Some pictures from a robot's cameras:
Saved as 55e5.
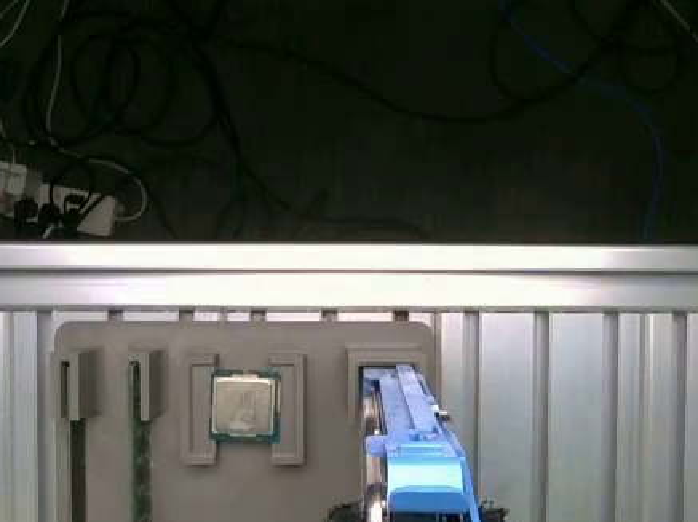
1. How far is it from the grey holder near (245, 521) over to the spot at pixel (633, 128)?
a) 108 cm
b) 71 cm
a
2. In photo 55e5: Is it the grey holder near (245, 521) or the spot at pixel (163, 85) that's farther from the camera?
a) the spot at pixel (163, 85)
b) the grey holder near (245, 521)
a
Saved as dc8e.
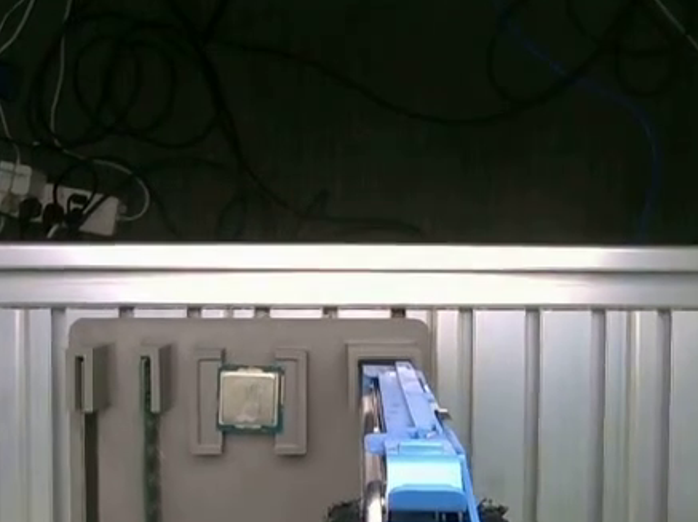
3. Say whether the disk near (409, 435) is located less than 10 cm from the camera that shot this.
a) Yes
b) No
b
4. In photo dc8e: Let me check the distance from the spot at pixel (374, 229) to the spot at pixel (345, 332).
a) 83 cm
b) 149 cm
a
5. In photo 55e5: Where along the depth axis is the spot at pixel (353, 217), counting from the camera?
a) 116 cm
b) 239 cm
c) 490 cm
a
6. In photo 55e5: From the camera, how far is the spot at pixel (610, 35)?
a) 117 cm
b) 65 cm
a
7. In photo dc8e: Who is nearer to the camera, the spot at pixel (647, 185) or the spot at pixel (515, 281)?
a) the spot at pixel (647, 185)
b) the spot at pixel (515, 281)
b
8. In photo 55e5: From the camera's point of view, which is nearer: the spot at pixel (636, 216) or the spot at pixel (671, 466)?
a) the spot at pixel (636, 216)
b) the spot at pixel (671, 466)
b
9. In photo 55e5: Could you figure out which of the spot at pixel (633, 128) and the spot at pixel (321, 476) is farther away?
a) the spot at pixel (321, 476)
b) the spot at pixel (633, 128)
b
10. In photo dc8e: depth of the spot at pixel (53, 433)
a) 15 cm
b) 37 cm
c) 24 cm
b
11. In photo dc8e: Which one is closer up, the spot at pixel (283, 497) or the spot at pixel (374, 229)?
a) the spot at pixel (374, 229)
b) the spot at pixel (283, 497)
b
